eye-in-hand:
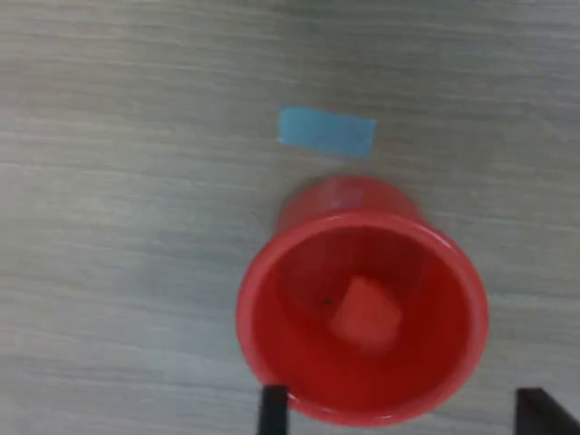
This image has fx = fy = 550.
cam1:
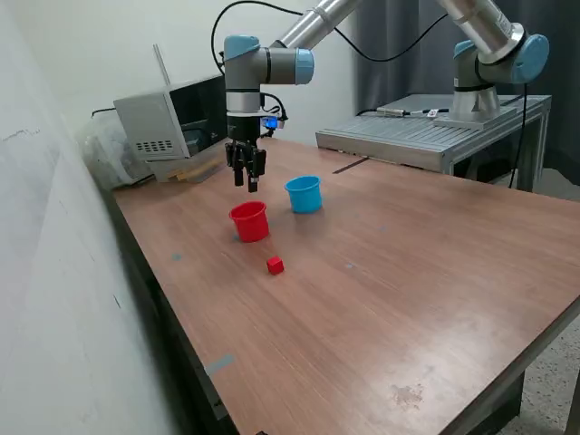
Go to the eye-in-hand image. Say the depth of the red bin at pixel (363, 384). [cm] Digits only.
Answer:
23.9
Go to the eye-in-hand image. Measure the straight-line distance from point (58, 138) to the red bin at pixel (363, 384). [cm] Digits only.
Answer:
18.0
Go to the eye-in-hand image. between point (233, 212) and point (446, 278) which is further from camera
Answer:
point (233, 212)
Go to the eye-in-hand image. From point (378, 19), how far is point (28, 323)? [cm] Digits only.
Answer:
24.0
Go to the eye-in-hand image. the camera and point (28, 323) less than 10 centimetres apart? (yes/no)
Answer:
No
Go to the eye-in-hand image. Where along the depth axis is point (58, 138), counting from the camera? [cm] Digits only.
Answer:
26.6
